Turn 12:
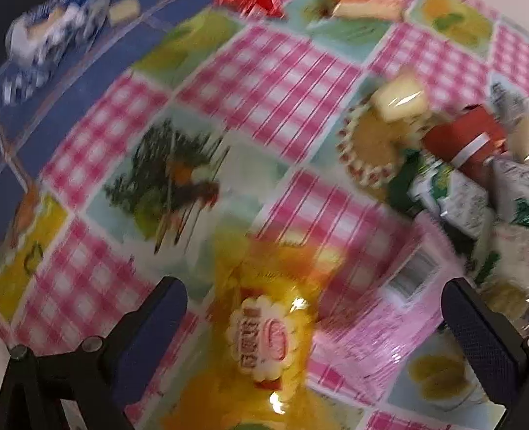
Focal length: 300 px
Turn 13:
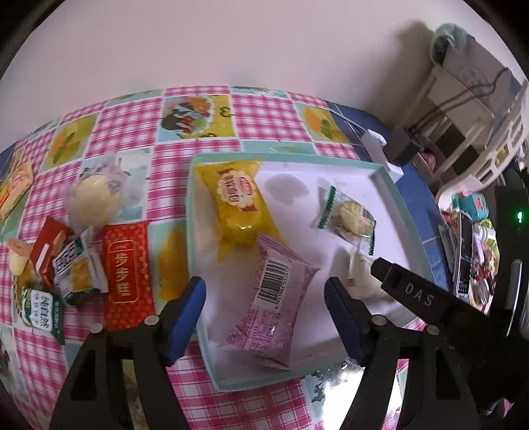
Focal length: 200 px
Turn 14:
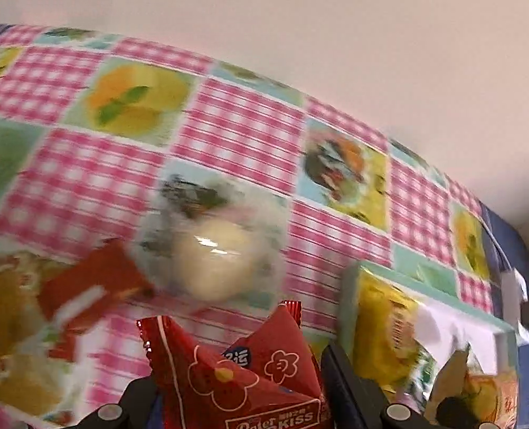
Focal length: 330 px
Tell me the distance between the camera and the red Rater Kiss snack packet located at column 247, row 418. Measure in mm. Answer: 72
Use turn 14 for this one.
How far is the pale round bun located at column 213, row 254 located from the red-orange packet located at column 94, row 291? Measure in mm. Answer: 83
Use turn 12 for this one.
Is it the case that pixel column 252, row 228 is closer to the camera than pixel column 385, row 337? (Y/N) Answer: N
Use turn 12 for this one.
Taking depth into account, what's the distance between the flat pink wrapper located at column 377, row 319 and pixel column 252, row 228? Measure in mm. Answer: 106
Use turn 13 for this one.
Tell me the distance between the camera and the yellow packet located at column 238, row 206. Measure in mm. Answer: 169
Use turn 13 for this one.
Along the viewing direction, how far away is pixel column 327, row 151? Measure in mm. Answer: 313
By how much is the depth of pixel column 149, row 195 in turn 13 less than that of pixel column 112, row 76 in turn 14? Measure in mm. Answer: 107
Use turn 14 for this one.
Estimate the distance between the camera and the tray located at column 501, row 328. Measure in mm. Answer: 332
